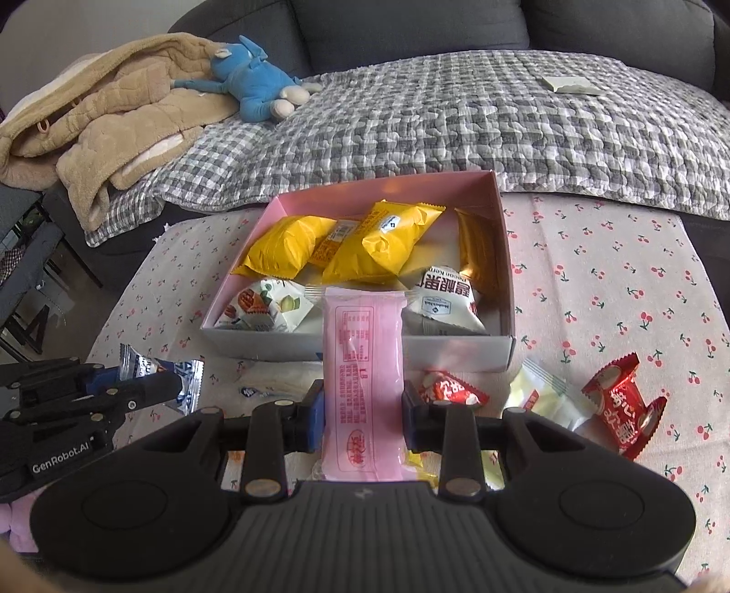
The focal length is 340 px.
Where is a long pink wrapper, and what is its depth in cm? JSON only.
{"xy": [363, 346], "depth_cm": 13.0}
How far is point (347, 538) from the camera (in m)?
0.04
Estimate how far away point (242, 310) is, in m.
0.28
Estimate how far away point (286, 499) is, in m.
0.05
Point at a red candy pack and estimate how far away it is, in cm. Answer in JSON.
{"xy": [632, 423], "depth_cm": 15.2}
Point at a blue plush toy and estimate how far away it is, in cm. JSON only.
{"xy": [264, 91], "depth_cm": 62.0}
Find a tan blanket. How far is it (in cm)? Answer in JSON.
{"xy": [110, 120], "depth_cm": 58.2}
